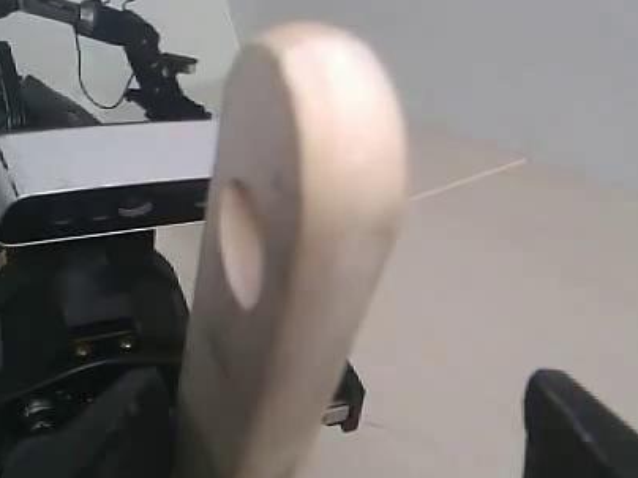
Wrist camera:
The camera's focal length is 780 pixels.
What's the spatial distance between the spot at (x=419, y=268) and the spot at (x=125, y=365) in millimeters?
473 millimeters
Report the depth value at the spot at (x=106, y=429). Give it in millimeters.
96 millimeters
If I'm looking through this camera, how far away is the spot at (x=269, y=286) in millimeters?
85 millimeters
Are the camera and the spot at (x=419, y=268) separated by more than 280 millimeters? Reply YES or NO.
YES
